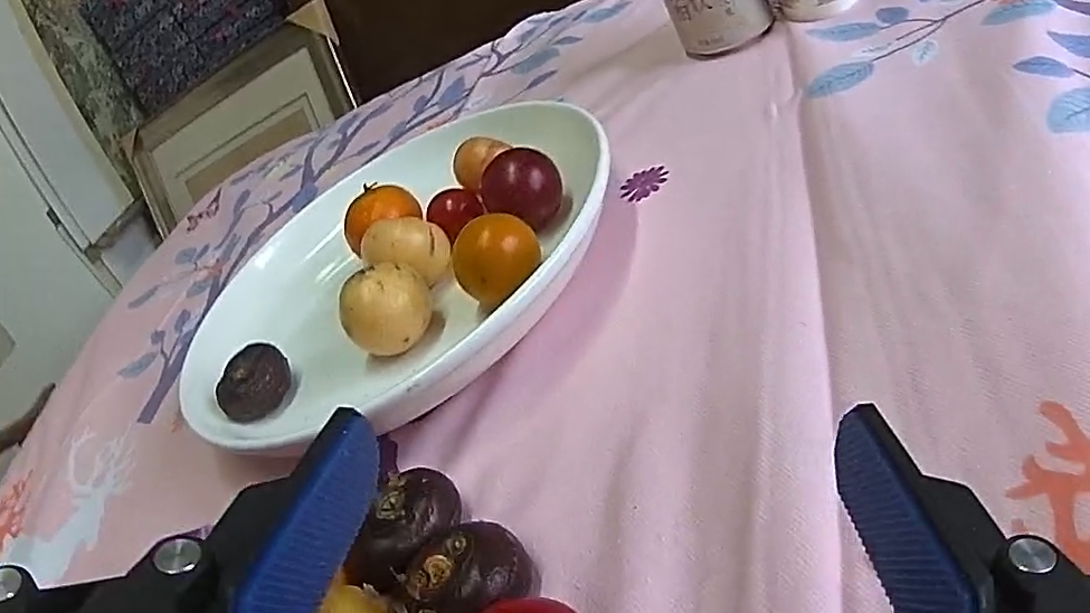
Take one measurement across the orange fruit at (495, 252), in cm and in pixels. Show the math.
Real span: about 3.7 cm
Edges: (462, 286), (525, 223)
Apparent span = sqrt((525 - 462)^2 + (286 - 223)^2) = 89 px
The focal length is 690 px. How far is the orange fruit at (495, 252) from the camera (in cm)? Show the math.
Depth = focal length * real span / apparent span = 690 * 3.7 / 89 = 28.7 cm
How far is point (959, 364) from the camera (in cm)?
17.7
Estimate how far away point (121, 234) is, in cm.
134.7
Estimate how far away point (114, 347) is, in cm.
48.5
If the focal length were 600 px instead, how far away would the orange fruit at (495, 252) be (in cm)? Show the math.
Depth = focal length * real span / apparent span = 600 * 3.7 / 89 = 24.9 cm
